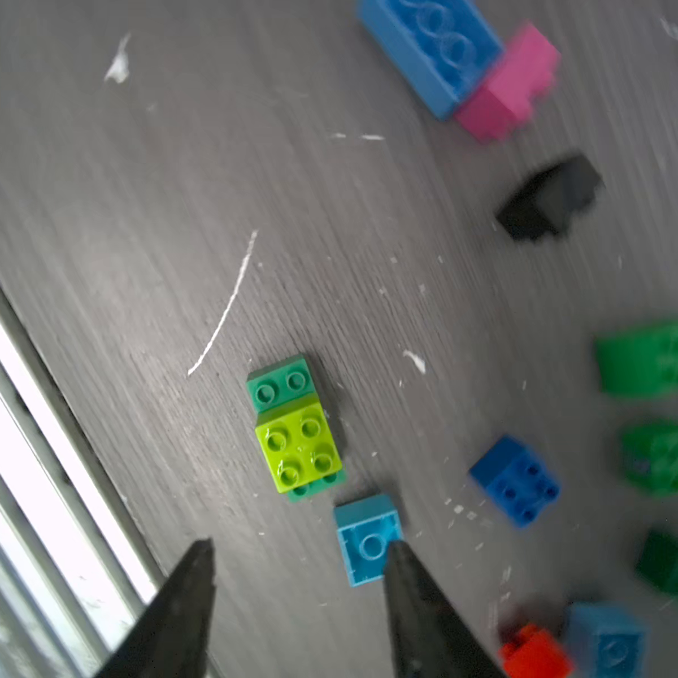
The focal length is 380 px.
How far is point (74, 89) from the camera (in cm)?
18.4
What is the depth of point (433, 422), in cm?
21.5
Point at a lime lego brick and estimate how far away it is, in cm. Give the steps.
Location: (294, 436)
Opposite edges: (265, 455), (329, 431)
Size in the image = √((329 − 265)² + (455 − 431)²) = 68 px
Physical size ≈ 3.1 cm
Depth = focal length × physical size ÷ size in the image = 380 × 3.1 ÷ 68 = 17.3 cm
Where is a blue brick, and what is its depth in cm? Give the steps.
Location: (509, 472)
Opposite edges: (494, 501), (537, 460)
Size in the image = √((537 − 494)² + (501 − 460)²) = 59 px
Physical size ≈ 3.1 cm
Depth = focal length × physical size ÷ size in the image = 380 × 3.1 ÷ 59 = 20.0 cm
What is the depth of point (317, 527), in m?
0.217
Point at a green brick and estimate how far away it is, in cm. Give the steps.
Location: (652, 361)
Opposite edges: (650, 326), (663, 392)
Size in the image = √((663 − 650)² + (392 − 326)²) = 67 px
Physical size ≈ 3.4 cm
Depth = focal length × physical size ÷ size in the image = 380 × 3.4 ÷ 67 = 19.3 cm
